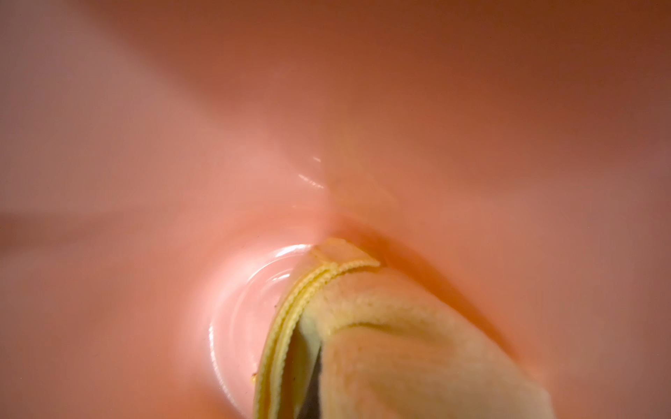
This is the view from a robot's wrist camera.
The distance from the camera to the spot at <296, 365> comes out to 10 cm.
The spot at <274, 322> and the spot at <296, 365> are 2 cm apart.
The distance between the lens and the spot at <274, 322> is 10 cm.
